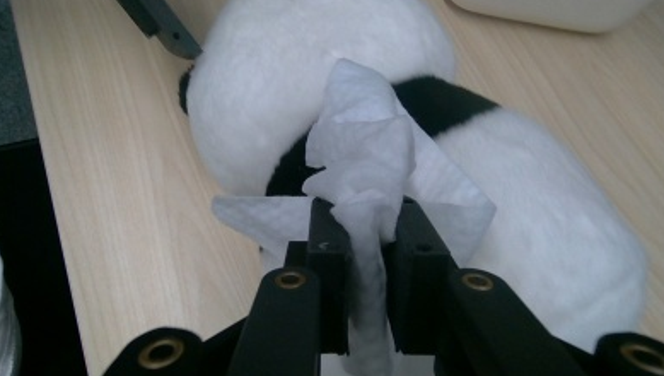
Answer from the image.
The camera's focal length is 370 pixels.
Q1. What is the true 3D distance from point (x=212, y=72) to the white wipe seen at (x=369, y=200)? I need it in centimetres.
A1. 10.7 cm

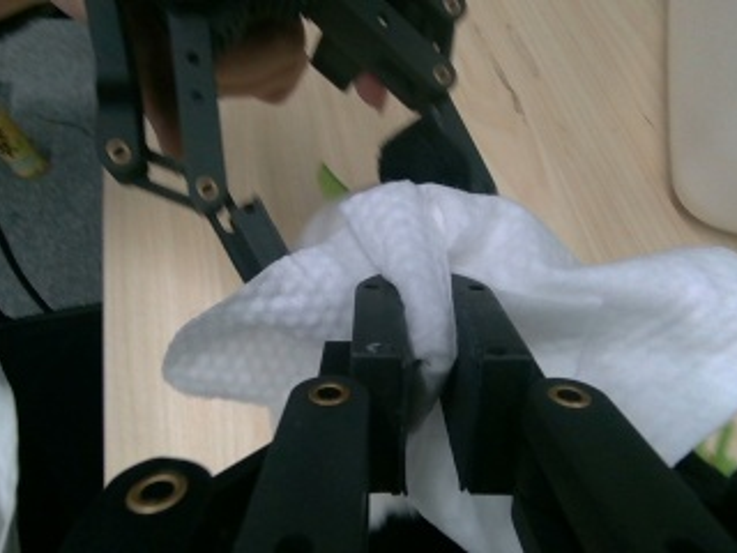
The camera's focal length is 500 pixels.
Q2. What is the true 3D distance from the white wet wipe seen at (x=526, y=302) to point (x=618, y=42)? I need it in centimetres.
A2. 34.3 cm

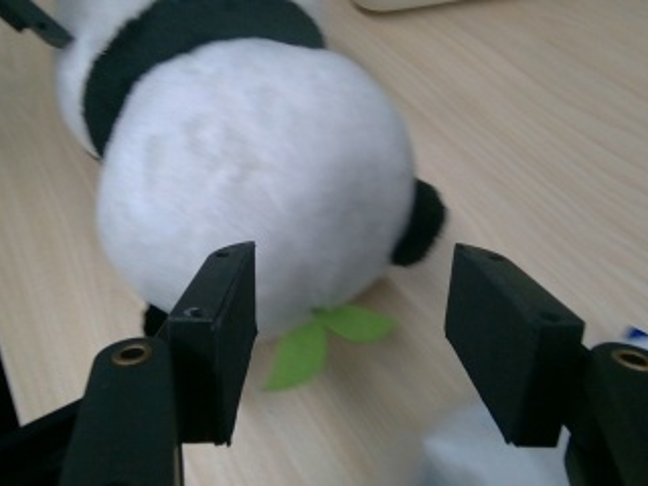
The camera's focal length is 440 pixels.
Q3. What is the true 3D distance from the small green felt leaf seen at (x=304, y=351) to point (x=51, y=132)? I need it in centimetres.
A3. 28.0 cm

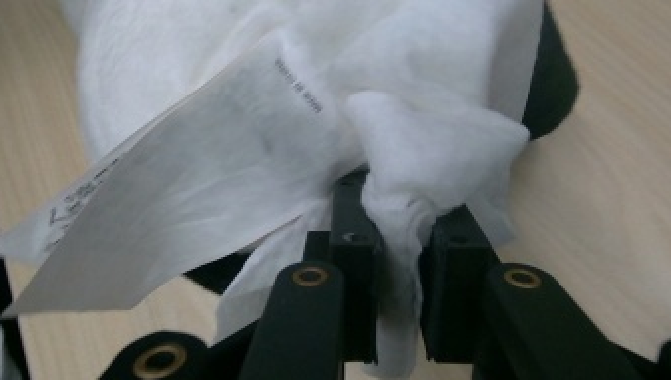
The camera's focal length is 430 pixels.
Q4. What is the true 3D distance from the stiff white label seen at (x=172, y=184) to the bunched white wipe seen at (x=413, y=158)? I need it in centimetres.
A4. 5.5 cm

